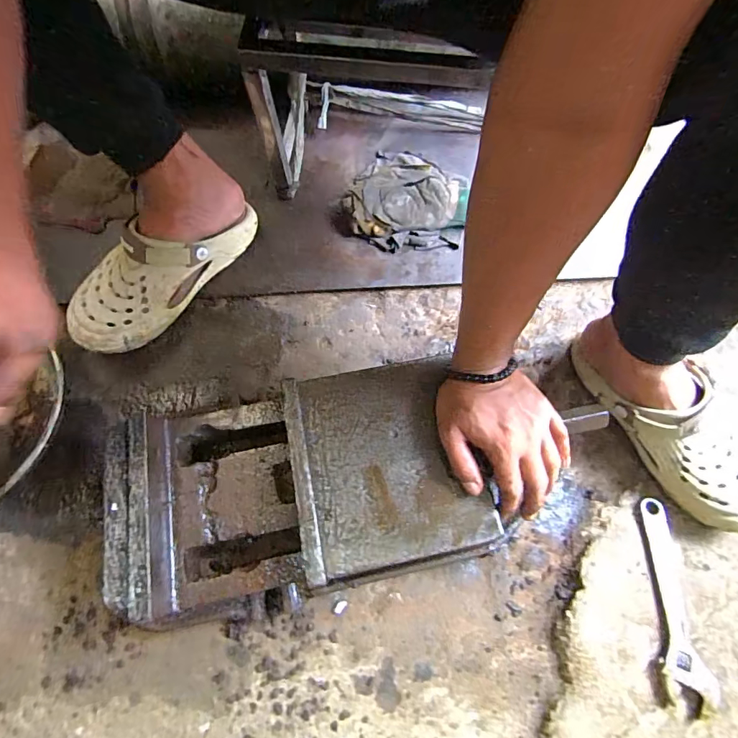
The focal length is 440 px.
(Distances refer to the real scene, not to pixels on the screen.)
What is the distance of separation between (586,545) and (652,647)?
0.105 m

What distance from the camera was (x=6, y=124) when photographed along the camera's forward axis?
0.293 metres

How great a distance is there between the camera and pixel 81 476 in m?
0.517

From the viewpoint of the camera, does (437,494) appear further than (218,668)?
No

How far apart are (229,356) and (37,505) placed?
0.267m

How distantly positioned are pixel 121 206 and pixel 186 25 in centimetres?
26.4

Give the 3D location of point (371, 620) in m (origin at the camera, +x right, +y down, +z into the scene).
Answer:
(0.003, 0.267, 0.472)

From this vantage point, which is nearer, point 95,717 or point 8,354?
point 8,354

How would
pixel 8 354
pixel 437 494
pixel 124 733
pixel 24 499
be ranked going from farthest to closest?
pixel 24 499 → pixel 124 733 → pixel 437 494 → pixel 8 354

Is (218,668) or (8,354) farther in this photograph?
(218,668)

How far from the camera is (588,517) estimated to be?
0.496 m

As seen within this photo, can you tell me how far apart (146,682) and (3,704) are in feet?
0.465

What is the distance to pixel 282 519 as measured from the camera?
0.429 meters

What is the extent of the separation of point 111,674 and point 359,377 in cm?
39.5

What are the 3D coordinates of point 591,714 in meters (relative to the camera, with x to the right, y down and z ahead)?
(0.214, 0.333, 0.425)

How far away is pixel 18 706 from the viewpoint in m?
0.455

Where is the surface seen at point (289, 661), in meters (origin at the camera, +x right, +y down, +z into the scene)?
(-0.081, 0.300, 0.460)

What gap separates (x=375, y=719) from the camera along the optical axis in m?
0.443

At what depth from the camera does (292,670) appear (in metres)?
0.457

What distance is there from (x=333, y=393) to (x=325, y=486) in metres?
0.087

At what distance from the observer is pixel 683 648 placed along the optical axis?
0.430 m

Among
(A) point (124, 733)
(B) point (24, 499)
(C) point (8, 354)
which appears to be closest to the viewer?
(C) point (8, 354)

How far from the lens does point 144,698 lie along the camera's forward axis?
0.453m
